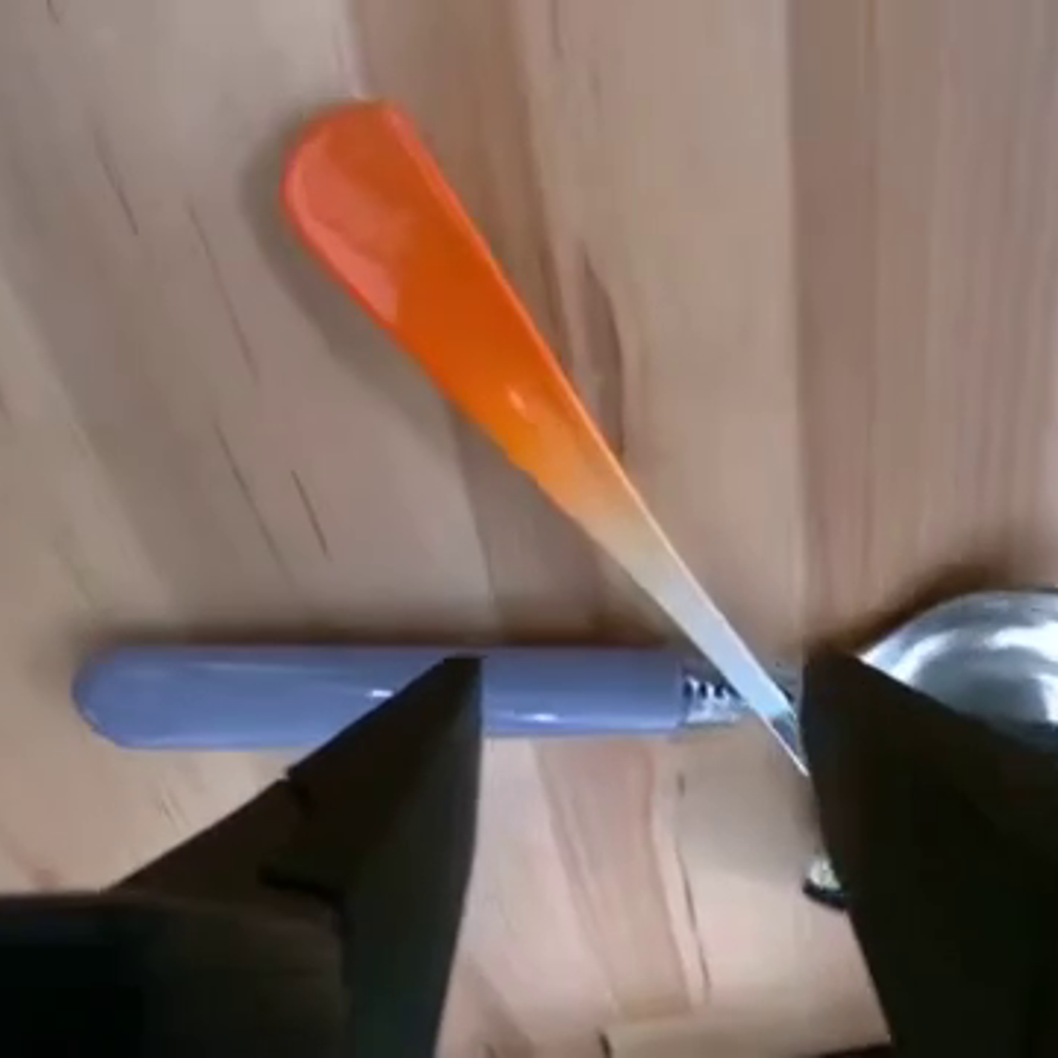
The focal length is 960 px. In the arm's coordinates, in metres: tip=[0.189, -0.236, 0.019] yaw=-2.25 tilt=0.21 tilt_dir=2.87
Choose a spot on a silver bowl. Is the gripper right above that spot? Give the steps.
Silver bowl: pixel (1056, 683)
Where the gripper would land: (616, 557)
Error right in the image ~ 0.071 m
Error up in the image ~ -0.026 m
Image right, in the arm's axes = (cos(yaw), sin(yaw)) = (cos(-2.25), sin(-2.25)) = (-0.628, -0.778)
Image up, in the arm's axes = (-sin(yaw), cos(yaw)) = (0.778, -0.628)
Move = error right * image right + error up * image up = 0.071 * (-0.628, -0.778) + (-0.026) * (0.778, -0.628) = (-0.065, -0.039) m
New position = tip + move = (0.189, -0.236) + (-0.065, -0.039) = (0.124, -0.275) m
Length of the move = sqrt((-0.065)**2 + (-0.039)**2) = 0.076 m
Lined up (within 0.02 m)? 0.076 >= 0.02, so no
